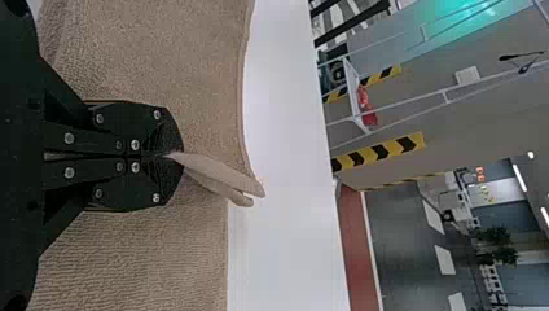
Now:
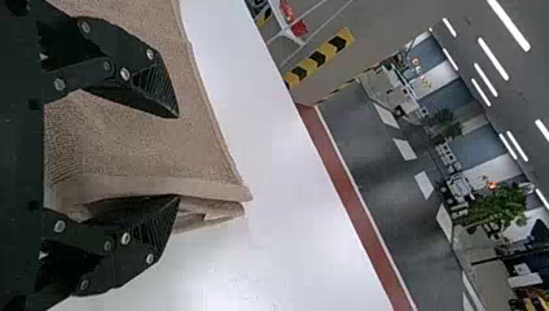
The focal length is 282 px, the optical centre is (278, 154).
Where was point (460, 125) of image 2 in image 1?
[515, 252]
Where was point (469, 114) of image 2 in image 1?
[529, 245]
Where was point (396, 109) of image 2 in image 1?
[446, 212]
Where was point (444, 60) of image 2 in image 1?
[512, 177]
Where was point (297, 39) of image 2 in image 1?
[364, 128]
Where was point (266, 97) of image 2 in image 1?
[315, 288]
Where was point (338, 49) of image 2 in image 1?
[404, 150]
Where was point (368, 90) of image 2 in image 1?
[420, 185]
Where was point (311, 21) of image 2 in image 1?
[385, 116]
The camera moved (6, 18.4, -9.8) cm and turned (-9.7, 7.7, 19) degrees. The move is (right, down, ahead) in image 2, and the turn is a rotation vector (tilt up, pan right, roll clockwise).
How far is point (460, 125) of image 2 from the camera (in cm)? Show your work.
Same point in image 1: (515, 252)
Lens distortion: small
With the camera's turn undone = (515, 252) rotated by (9.7, -7.7, -19) degrees = (462, 129)
Shift in y = 129 - 125 = 4 px, too small to triangulate
Estimated depth ~ 1155.1 cm
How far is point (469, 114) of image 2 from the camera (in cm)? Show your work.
Same point in image 1: (529, 245)
Lens distortion: small
With the camera's turn undone = (529, 245) rotated by (9.7, -7.7, -19) degrees = (472, 119)
Shift in y = 119 - 114 = 5 px, too small to triangulate
Estimated depth ~ 1132.0 cm
